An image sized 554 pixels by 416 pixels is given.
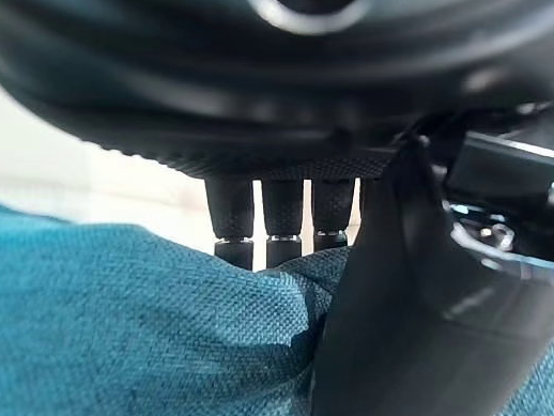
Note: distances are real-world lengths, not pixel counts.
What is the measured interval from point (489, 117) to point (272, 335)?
0.223 feet

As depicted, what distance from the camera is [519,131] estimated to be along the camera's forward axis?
6.0 cm

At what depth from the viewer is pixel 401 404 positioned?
2.72 inches

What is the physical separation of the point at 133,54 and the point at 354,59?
3.7 centimetres

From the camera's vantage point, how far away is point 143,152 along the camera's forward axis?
0.08 m

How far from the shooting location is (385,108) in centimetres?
5.9

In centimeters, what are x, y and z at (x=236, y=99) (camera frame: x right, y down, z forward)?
(-0.7, -2.0, 6.2)

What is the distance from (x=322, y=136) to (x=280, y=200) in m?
0.07

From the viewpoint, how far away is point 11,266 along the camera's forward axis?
0.356 ft

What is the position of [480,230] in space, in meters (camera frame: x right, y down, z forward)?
(0.043, 0.005, 0.064)

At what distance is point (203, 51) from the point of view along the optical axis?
0.185 feet

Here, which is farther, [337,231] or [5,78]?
[337,231]

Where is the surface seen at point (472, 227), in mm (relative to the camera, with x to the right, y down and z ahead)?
(41, 4, 64)

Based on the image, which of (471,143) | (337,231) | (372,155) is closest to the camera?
(471,143)

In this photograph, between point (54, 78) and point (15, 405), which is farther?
point (15, 405)

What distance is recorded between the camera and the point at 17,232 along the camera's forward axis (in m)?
0.11

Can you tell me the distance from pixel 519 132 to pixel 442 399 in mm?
58

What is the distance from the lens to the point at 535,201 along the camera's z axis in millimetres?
63

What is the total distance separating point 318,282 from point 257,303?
0.02 metres

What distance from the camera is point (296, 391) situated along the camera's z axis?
0.270ft

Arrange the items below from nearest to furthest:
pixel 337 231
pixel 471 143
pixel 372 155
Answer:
pixel 471 143
pixel 372 155
pixel 337 231

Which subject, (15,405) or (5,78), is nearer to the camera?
(5,78)
